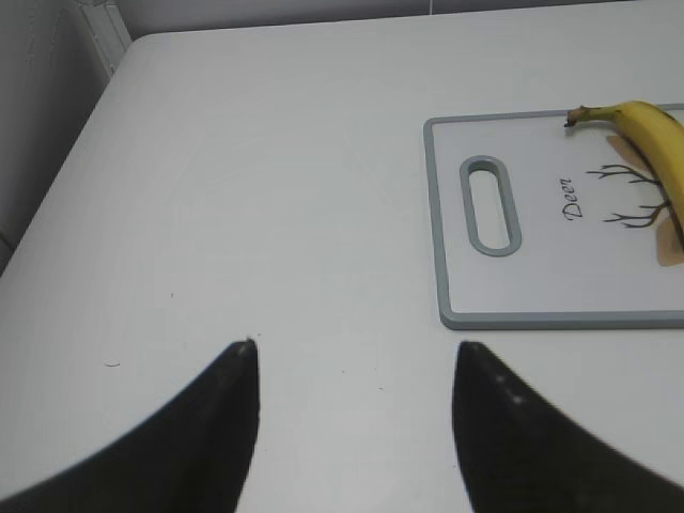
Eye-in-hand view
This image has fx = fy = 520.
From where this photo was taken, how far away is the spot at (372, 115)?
About 0.540 m from the camera.
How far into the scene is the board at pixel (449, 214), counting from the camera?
0.440 m from the camera.
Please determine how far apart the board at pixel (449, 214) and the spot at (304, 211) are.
It comes to 0.127 m.
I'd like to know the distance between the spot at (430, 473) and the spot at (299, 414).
Somewhere around 0.091 m.
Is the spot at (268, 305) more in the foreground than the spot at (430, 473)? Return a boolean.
False
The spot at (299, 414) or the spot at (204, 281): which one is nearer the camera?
The spot at (299, 414), it seems.
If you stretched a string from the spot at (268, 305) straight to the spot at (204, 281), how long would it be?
That's roughly 0.062 m.
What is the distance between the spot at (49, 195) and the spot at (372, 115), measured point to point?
About 0.330 m apart.
